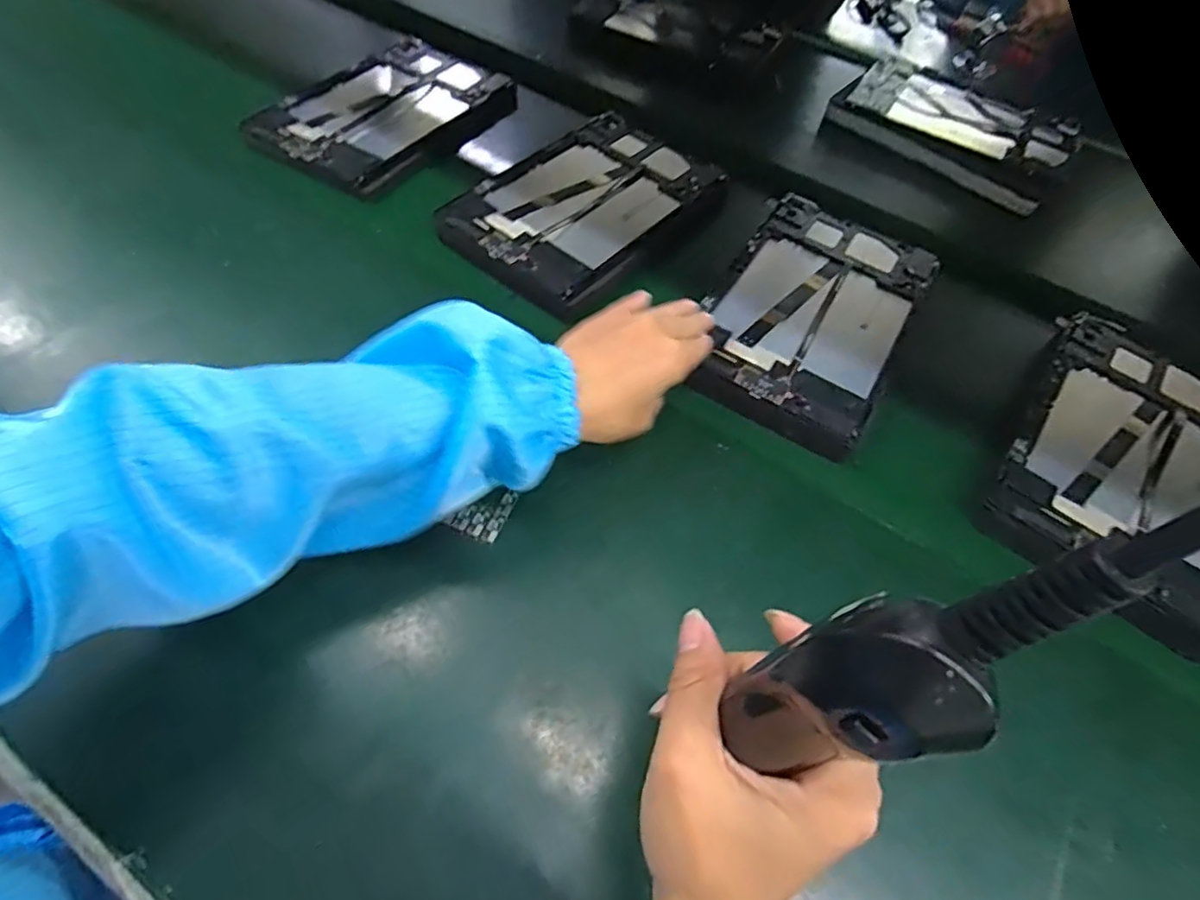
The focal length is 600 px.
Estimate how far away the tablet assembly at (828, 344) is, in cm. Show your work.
Edges: (852, 222), (757, 424)
Physical size ≈ 18.0 cm
Size in pixels = √((852 - 757)² + (424 - 222)²) = 223 px
Distance from the camera = focal length × physical size / size in pixels = 600 × 18.0 / 223 = 48.4 cm
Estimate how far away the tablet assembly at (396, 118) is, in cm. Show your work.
Edges: (241, 130), (517, 88)
Physical size ≈ 28.7 cm
Size in pixels = √((517 - 241)² + (130 - 88)²) = 279 px
Distance from the camera = focal length × physical size / size in pixels = 600 × 28.7 / 279 = 61.7 cm
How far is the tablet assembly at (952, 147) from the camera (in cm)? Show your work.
Edges: (849, 84), (1053, 185)
Physical size ≈ 25.7 cm
Size in pixels = √((1053 - 849)² + (185 - 84)²) = 228 px
Distance from the camera = focal length × physical size / size in pixels = 600 × 25.7 / 228 = 67.6 cm
